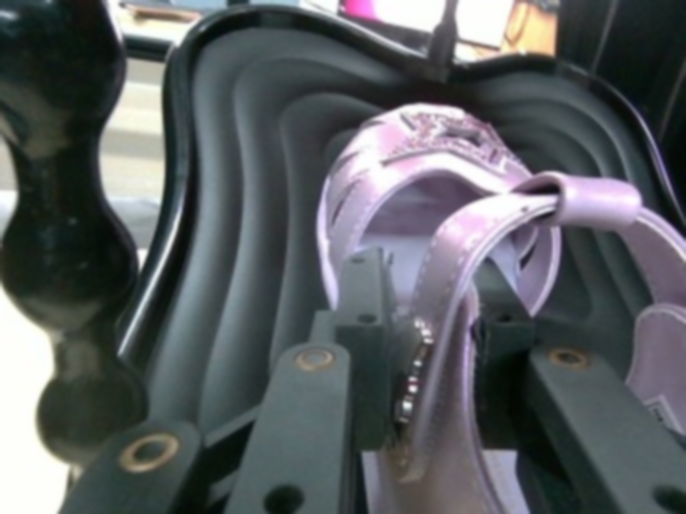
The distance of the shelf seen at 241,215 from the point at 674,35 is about 155.0 centimeters.
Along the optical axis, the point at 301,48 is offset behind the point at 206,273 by 7.5 centimeters.
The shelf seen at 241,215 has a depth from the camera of 19.8 centimeters.
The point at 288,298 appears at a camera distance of 17.9 centimeters.
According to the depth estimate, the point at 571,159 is 26.5 centimeters from the camera.
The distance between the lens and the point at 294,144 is 22.7 centimeters.
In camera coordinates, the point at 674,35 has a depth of 124.2 centimeters.
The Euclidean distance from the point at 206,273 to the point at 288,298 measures 3.2 centimeters.
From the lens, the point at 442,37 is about 25.5 centimeters away.
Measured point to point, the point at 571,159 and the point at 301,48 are 16.7 centimeters apart.
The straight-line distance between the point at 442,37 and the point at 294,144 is 10.8 centimeters.
